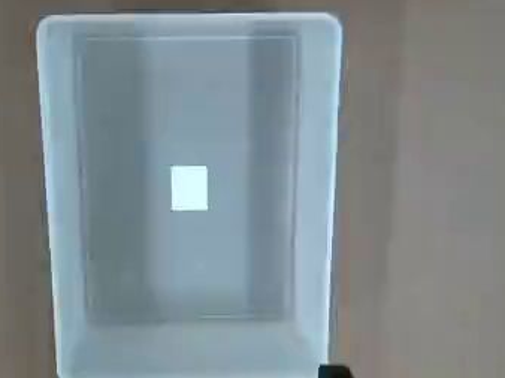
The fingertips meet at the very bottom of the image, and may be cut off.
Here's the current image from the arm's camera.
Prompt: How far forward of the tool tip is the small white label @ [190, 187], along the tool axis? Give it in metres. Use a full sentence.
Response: The axial distance from the jaws to the small white label @ [190, 187] is 0.427 m.

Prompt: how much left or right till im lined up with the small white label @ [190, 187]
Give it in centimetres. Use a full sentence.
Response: In the left-right direction, the small white label @ [190, 187] is displaced from the claw by 1.3 cm to the right.

